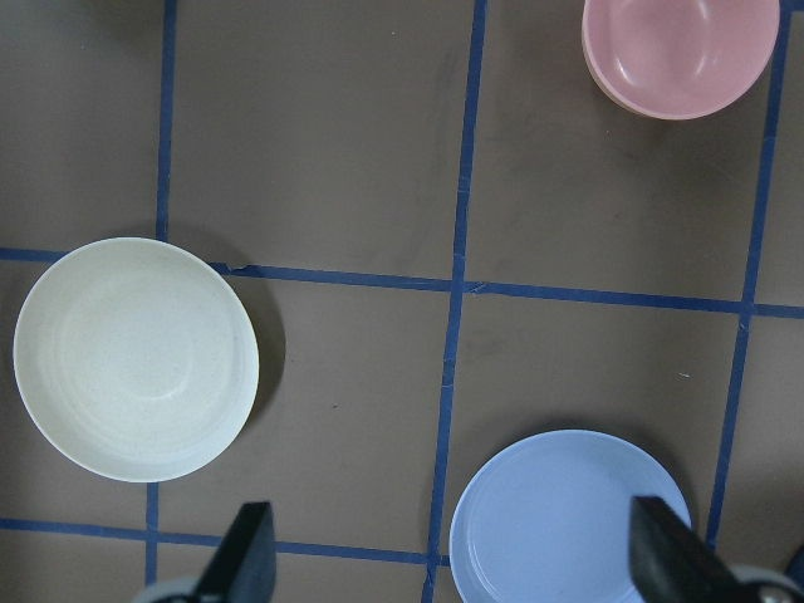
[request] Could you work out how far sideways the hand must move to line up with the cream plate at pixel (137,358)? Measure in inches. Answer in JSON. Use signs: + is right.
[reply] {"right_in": -9.3}
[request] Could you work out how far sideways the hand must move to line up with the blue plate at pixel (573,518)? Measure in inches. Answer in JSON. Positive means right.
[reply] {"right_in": 5.2}
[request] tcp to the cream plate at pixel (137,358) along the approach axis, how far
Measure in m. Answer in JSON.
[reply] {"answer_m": 0.329}
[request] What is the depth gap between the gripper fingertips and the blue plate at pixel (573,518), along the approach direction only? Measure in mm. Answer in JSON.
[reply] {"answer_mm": 323}
